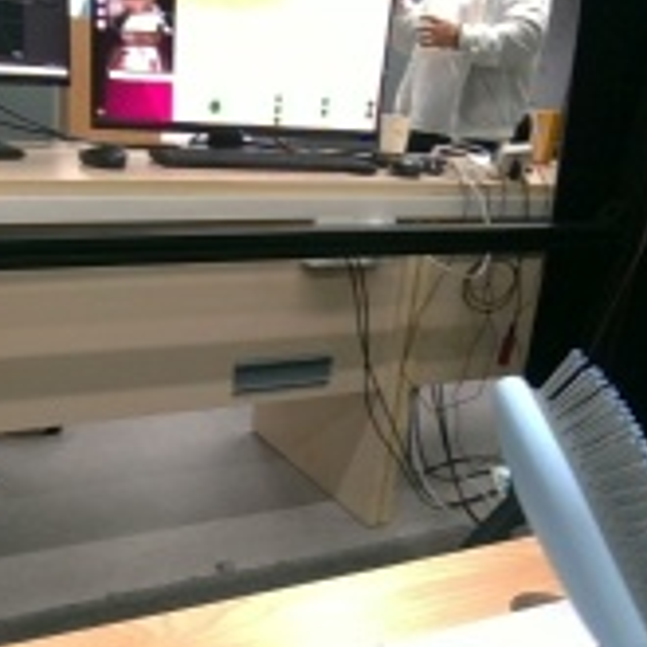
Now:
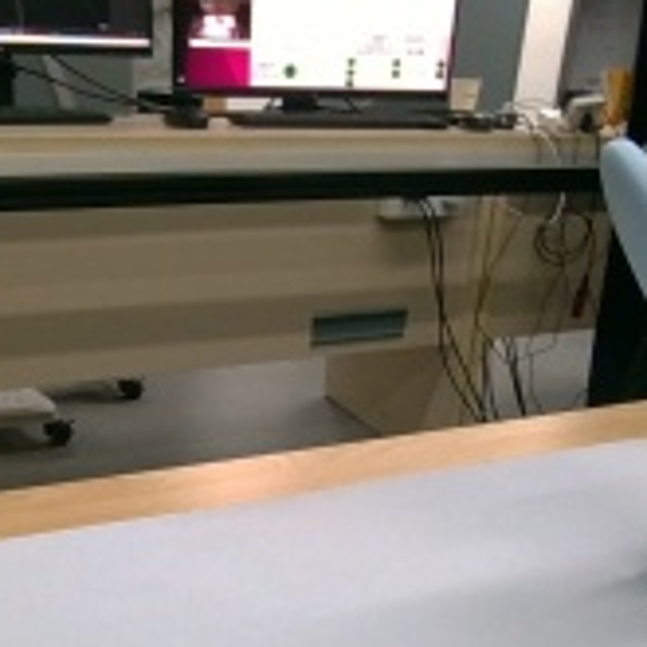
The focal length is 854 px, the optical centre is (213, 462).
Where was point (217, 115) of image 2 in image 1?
[138, 148]
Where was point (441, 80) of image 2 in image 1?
[370, 119]
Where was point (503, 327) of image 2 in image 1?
[430, 374]
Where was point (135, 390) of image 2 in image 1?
[53, 428]
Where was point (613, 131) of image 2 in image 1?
[540, 177]
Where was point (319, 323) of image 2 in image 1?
[242, 371]
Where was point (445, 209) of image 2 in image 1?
[370, 259]
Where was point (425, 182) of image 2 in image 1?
[349, 241]
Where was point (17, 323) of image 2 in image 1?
out of view
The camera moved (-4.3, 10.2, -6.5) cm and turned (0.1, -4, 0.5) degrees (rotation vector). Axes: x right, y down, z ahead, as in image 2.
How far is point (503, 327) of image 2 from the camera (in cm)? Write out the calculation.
Same point in image 1: (430, 374)
Lens distortion: small
Without the rotation = (430, 374) rotated by (-0.1, 4, -0.5) degrees = (494, 372)
Shift in y = 372 - 327 = 45 px
Pixels from centre = 372 - 462 = -90 px
Depth = (focal length × move down - pixels from centre × move ahead) / shift = (854 × 10.2 - (-90) × (-6.5)) / 45 = (8710.8 - 585) / 45 = 8125.8 / 45 = 180.6 cm
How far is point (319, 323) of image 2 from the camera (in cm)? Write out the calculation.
Same point in image 1: (242, 371)
Lens distortion: small
Without the rotation = (242, 371) rotated by (-0.1, 4, -0.5) degrees = (301, 372)
Shift in y = 372 - 323 = 49 px
Pixels from centre = 372 - 462 = -90 px
Depth = (focal length × move down - pixels from centre × move ahead) / shift = (854 × 10.2 - (-90) × (-6.5)) / 49 = (8710.8 - 585) / 49 = 8125.8 / 49 = 165.8 cm
